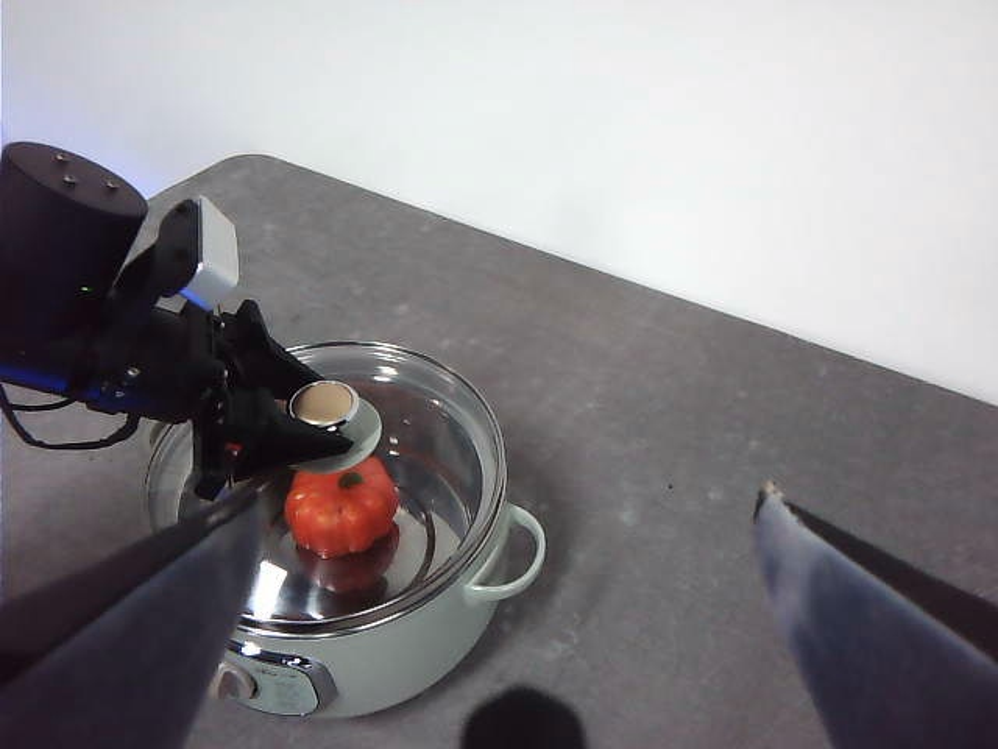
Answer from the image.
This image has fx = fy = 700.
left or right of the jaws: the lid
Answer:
Left
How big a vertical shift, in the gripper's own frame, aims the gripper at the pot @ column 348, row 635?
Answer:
Down: 21.5 cm
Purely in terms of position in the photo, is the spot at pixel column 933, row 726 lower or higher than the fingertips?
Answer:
Lower
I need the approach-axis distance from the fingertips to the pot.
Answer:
20.8 cm
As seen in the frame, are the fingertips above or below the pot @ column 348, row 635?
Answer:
Above
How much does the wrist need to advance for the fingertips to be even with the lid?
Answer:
38.7 cm
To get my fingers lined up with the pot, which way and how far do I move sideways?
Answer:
Left: 9.3 cm
